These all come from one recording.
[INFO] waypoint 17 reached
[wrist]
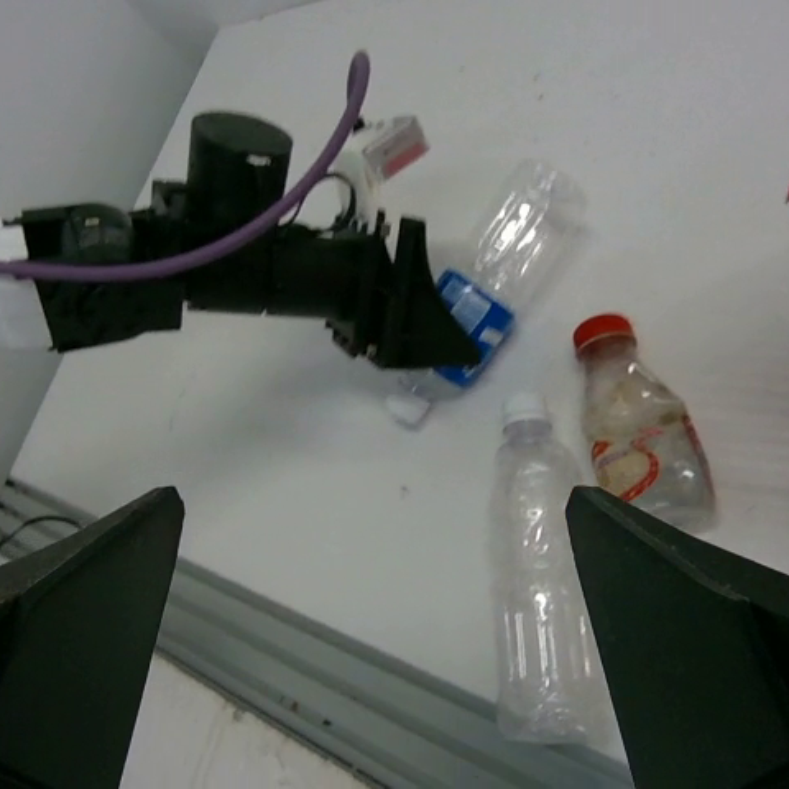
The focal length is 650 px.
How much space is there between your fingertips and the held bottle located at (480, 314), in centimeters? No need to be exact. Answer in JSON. {"estimate_cm": 33}
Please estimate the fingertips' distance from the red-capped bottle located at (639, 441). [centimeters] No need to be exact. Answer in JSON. {"estimate_cm": 27}
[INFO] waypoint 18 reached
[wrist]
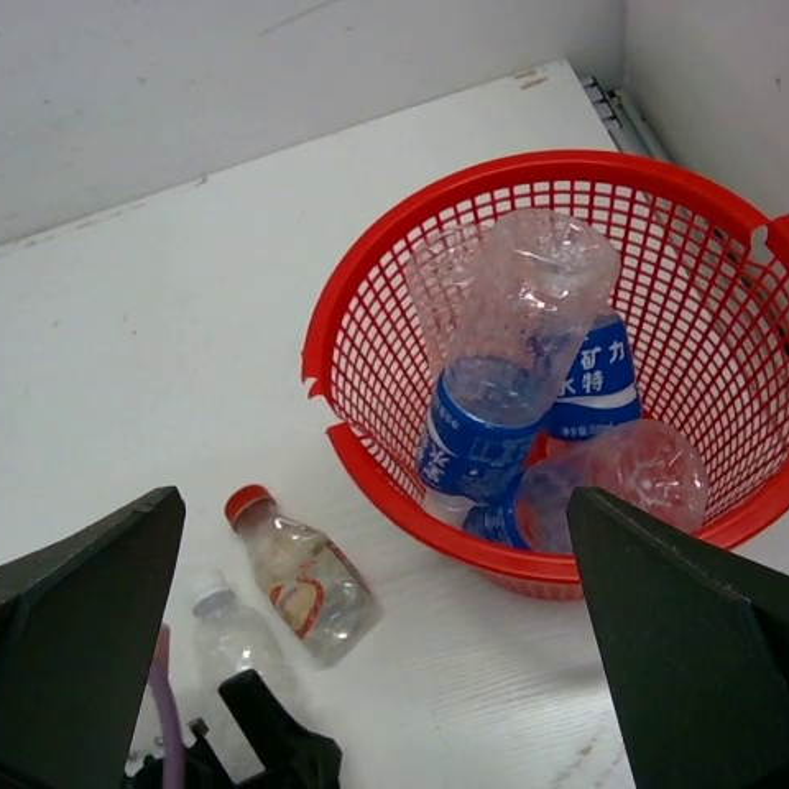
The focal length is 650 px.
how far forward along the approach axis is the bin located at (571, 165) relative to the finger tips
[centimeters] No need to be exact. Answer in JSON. {"estimate_cm": 26}
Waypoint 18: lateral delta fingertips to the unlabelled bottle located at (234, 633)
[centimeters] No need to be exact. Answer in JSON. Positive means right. {"right_cm": -11}
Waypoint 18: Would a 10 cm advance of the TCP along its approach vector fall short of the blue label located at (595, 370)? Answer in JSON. {"estimate": true}
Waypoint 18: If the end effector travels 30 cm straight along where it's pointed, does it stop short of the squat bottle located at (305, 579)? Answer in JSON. {"estimate": false}
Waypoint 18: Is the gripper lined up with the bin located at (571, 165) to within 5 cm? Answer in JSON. {"estimate": false}
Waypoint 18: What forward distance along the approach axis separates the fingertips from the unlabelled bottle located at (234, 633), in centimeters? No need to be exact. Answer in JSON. {"estimate_cm": 12}
